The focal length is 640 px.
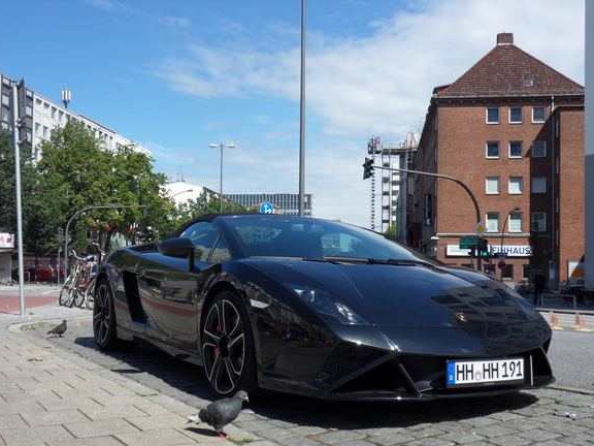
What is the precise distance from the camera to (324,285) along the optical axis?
377cm

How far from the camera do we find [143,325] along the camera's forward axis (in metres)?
5.67

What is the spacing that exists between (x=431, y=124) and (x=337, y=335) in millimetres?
53923

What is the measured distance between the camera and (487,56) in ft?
172

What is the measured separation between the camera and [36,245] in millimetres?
43832

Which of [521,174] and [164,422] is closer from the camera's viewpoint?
[164,422]

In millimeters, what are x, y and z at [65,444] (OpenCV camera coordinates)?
(-1123, 1073, 3079)

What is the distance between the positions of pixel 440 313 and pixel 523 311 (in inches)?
27.9

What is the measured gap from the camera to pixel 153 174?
186 feet

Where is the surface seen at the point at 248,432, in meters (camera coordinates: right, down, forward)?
(-0.27, 1.13, 3.46)

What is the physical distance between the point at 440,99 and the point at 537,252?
14.4 m

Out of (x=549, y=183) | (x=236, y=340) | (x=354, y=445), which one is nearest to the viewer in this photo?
(x=354, y=445)

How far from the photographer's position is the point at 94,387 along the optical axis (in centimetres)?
446

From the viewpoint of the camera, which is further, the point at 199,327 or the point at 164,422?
the point at 199,327

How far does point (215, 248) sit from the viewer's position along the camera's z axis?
15.8ft

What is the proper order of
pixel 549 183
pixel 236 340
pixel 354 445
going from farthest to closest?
pixel 549 183 > pixel 236 340 > pixel 354 445

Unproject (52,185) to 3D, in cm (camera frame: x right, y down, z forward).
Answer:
(-1684, -259, 4366)

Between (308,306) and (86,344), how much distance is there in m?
4.84

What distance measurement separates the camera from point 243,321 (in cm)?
396

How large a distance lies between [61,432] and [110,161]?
173 feet

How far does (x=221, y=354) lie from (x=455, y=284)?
160cm

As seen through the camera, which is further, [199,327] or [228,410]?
[199,327]

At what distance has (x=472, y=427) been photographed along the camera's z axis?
3.55m
